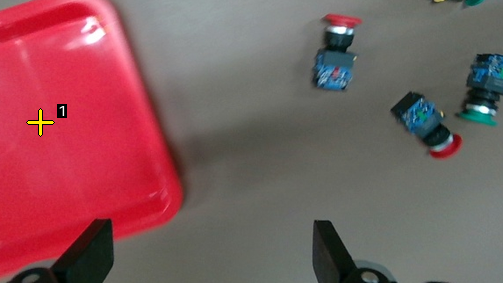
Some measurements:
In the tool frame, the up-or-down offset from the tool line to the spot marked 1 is 1.8cm up.
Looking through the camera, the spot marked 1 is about 37.2cm away.
